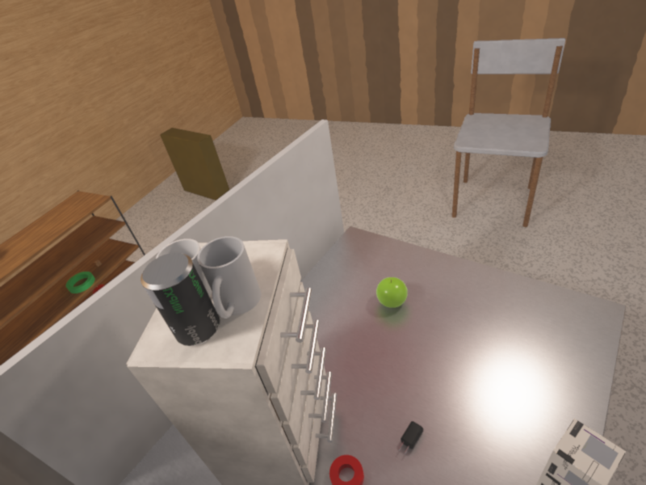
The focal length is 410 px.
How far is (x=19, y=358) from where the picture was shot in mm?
668

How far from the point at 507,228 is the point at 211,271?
2.080 metres

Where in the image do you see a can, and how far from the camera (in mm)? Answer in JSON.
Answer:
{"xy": [181, 298], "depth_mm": 510}

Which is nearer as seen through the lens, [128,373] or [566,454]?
[566,454]

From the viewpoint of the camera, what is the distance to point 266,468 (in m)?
0.744

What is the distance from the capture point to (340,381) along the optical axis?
3.178 feet

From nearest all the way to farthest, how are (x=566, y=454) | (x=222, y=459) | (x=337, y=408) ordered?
(x=566, y=454), (x=222, y=459), (x=337, y=408)

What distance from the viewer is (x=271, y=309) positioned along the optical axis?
24.19 inches

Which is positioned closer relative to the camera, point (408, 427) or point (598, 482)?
point (598, 482)

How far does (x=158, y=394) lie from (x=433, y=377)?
1.988ft

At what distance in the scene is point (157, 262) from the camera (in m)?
0.527

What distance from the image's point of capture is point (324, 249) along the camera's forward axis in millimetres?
1385

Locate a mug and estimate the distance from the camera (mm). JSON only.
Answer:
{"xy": [229, 276], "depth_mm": 554}

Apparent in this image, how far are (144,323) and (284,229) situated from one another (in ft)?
1.512

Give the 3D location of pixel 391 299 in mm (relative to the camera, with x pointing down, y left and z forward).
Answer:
(148, -178, 1067)

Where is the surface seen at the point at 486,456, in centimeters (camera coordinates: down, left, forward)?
(41.7, -31.9, 79.9)

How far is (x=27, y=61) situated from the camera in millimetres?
2268

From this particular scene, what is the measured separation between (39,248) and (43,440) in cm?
101.7

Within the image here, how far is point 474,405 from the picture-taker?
87.8cm

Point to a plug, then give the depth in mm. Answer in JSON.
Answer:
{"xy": [411, 436], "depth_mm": 829}
